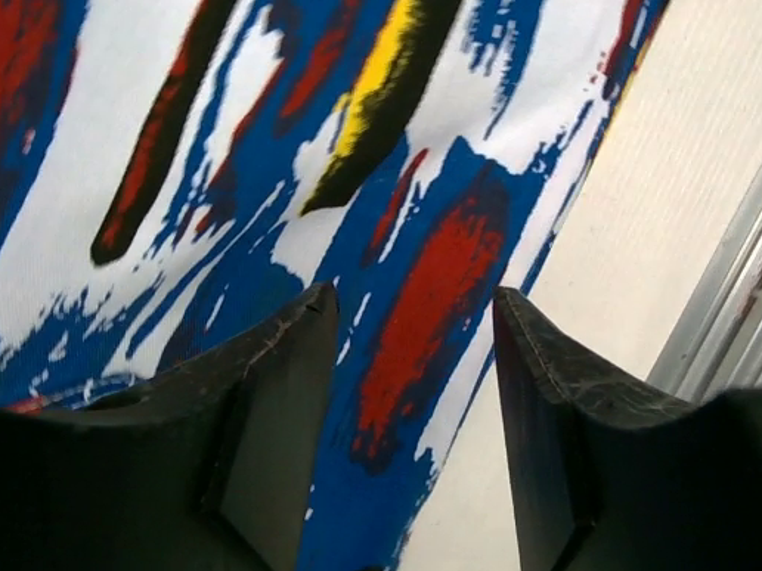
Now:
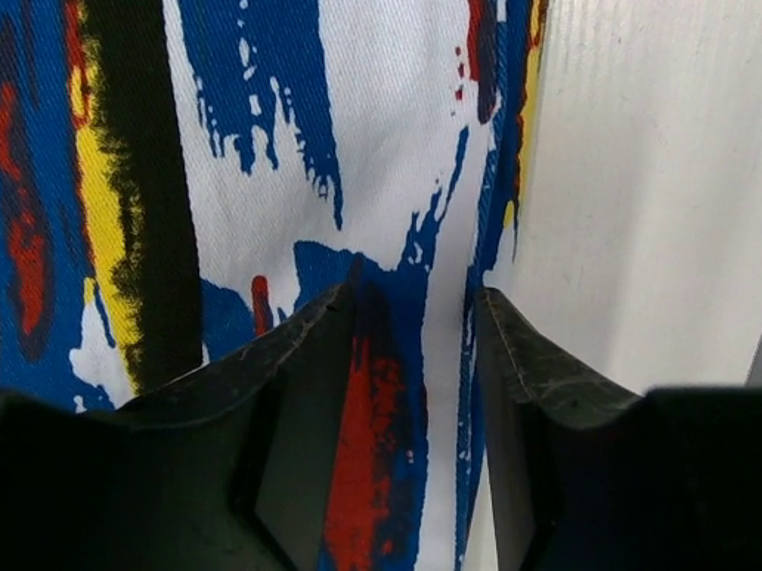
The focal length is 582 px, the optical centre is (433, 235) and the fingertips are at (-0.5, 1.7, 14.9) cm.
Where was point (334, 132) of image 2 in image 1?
[524, 69]
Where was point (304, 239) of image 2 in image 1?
[464, 136]
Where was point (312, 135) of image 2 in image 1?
[514, 65]
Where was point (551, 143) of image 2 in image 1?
[618, 128]
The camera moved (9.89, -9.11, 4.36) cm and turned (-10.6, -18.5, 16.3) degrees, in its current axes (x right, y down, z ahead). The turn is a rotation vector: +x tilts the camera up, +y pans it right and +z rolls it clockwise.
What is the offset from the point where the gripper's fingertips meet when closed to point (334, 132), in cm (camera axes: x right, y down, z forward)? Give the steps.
Match in image 1: (524, 69)
Lens distortion: small
Without the rotation = (524, 69) rotated by (10.6, 18.5, -16.3) degrees = (669, -132)
Disparity in x = 669 - 334 = 335 px
Pixels from centre = 669 - 433 = 236 px
Depth = (focal length × move right - pixels from centre × move ahead) / disparity = (582 × 9.89 - 236 × 4.36) / 335 = (5755.98 - 1028.96) / 335 = 4727.02 / 335 = 14.1 cm
Right of the camera = (x - centre x) × depth / focal length = (334 - 433) × 14.1 / 582 = -2.4 cm
Down from the camera = (y - centre y) × depth / focal length = (132 - 235) × 14.1 / 582 = -2.5 cm
From the fingertips = (right, down, depth) - fingertips = (-2.4, -2.5, 14.1) - (-0.5, 1.7, 14.9) = (-1.9, -4.2, -0.8) cm
Between the fingers? no
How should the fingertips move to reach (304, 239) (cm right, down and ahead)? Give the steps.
Match in image 1: (464, 136)
Lens distortion: small
Without the rotation = (464, 136) rotated by (10.6, 18.5, -16.3) degrees = (617, -24)
Disparity in x = 617 - 304 = 313 px
Pixels from centre = 617 - 433 = 184 px
Depth = (focal length × move right - pixels from centre × move ahead) / disparity = (582 × 9.89 - 184 × 4.36) / 313 = (5755.98 - 802.24) / 313 = 4953.74 / 313 = 15.8 cm
Right of the camera = (x - centre x) × depth / focal length = (304 - 433) × 15.8 / 582 = -3.5 cm
Down from the camera = (y - centre y) × depth / focal length = (239 - 235) × 15.8 / 582 = 0.1 cm
From the fingertips = (right, down, depth) - fingertips = (-3.5, 0.1, 15.8) - (-0.5, 1.7, 14.9) = (-3.0, -1.6, 0.9) cm
Between the fingers? no
